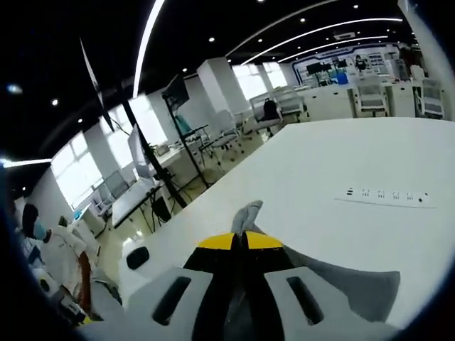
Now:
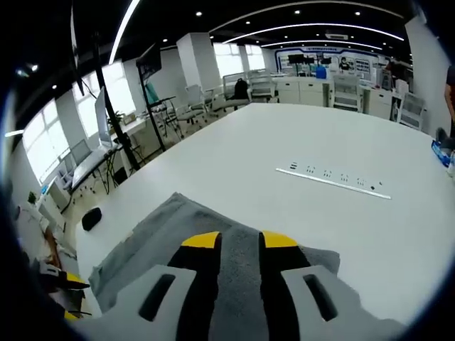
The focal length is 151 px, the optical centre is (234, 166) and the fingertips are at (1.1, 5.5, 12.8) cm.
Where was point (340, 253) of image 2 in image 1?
[401, 271]
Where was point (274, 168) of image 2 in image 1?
[332, 197]
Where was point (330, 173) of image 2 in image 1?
[384, 193]
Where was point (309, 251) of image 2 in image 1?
[380, 276]
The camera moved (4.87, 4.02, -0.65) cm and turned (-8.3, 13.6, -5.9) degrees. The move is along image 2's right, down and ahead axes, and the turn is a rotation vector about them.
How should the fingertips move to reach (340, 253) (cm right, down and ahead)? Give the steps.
In image 1: (401, 271)
Lens distortion: too large to triangulate
Estimated depth ≈ 15.4 cm
Right of the camera ≈ 15.9 cm
Down from the camera ≈ 13.0 cm
Offset = (right, down, depth) − fingertips = (15.9, 13.0, 15.4) − (1.1, 5.5, 12.8) = (14.8, 7.5, 2.6) cm
If I closed now, would that point be between the fingertips? no
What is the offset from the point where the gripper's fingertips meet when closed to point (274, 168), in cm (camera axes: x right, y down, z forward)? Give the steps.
In image 1: (332, 197)
Lens distortion: too large to triangulate
Estimated depth ≈ 35.3 cm
Right of the camera ≈ 9.7 cm
Down from the camera ≈ 0.5 cm
Offset = (right, down, depth) − fingertips = (9.7, 0.5, 35.3) − (1.1, 5.5, 12.8) = (8.6, -5.0, 22.5) cm
If I closed now, would that point be between the fingertips? no
